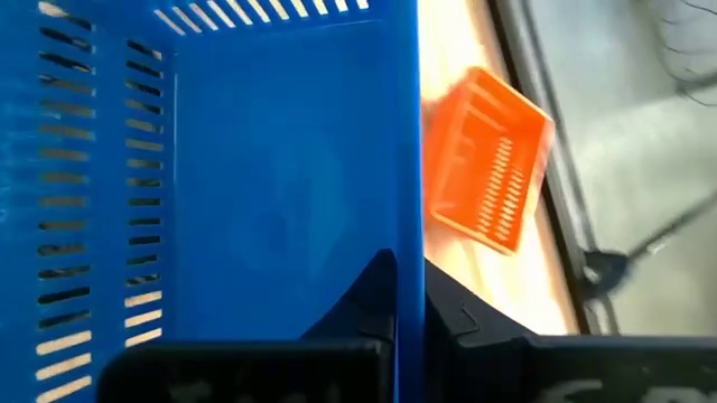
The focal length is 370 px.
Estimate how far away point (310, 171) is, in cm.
17.5
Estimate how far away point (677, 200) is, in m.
2.043
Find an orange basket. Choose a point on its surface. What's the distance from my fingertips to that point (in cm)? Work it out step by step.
Where the fingertips would meet: at (400, 265), depth ~ 10.9 cm
Orange basket: at (489, 139), depth ~ 41.8 cm
Ahead = object depth - fingertip depth = 41.8 - 10.9 = 30.9 cm
Right of the fingertips ~ 13.2 cm
Down from the fingertips ~ -9.2 cm
Distance = sqrt(ahead**2 + right**2 + down**2) = sqrt(30.9**2 + 13.2**2 + (-9.2)**2) = 34.8 cm
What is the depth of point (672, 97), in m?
2.087
